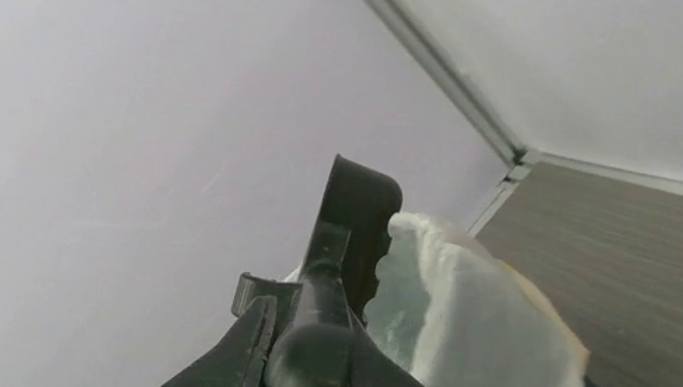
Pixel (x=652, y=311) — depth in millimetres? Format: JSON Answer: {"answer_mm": 560}
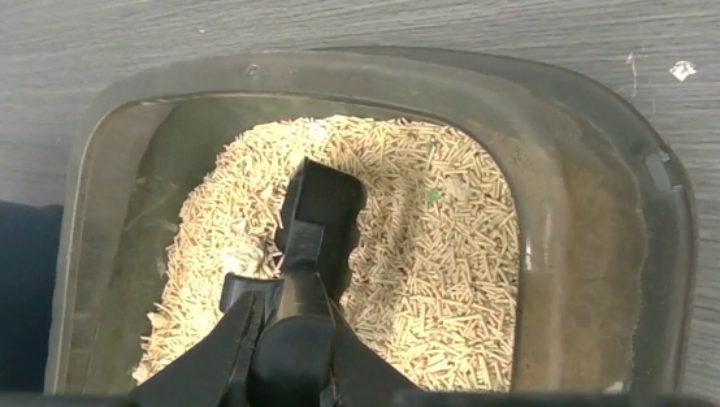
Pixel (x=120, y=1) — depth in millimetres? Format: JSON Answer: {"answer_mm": 438}
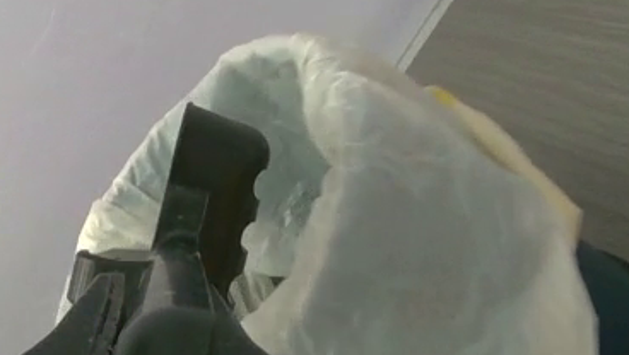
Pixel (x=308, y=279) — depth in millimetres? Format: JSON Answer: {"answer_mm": 263}
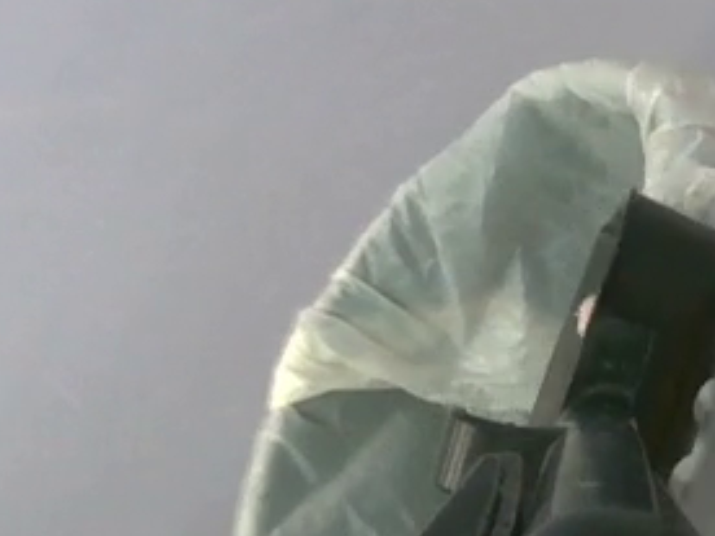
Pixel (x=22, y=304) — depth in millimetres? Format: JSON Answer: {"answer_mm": 713}
